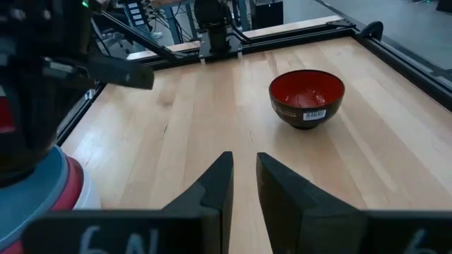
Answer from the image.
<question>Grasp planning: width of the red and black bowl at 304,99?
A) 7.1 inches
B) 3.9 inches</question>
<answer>B</answer>
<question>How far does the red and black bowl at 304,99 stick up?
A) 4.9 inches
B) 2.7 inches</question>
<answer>B</answer>
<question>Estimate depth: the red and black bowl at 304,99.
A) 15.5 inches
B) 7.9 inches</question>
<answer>A</answer>
